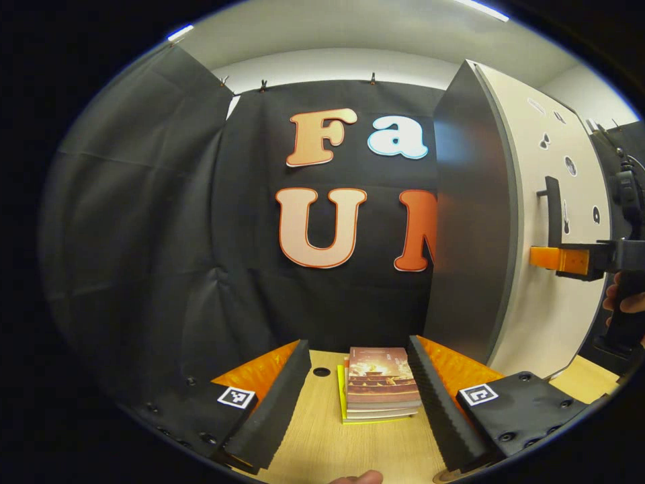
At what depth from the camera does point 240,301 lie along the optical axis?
2.729 ft

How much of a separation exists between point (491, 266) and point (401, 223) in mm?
464

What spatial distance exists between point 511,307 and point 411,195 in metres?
0.572

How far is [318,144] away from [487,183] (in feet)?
2.236

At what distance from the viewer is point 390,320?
2.363ft

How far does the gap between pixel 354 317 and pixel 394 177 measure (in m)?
0.613

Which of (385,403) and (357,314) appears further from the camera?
(357,314)

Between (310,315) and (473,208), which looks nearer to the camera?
(473,208)

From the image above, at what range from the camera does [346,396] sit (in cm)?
36.1

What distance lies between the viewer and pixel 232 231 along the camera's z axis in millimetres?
823

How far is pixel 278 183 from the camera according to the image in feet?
2.679

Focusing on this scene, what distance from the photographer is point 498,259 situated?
0.788ft

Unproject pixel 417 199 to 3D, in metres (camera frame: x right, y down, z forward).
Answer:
(0.331, -0.171, 0.690)

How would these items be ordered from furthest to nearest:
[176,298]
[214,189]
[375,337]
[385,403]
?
[214,189]
[375,337]
[176,298]
[385,403]

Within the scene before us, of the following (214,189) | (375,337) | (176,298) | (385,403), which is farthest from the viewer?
(214,189)

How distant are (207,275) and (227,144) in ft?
2.105

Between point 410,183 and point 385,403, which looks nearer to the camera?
point 385,403

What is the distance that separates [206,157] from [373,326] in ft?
3.371

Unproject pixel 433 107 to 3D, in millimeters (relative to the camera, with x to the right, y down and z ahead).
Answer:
(473, -712, 707)

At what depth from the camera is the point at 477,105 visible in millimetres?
253

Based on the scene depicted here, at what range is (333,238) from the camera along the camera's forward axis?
2.519 ft

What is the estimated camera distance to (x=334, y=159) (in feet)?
2.545

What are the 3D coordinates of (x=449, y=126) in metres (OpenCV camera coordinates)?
(0.318, -0.355, 0.416)
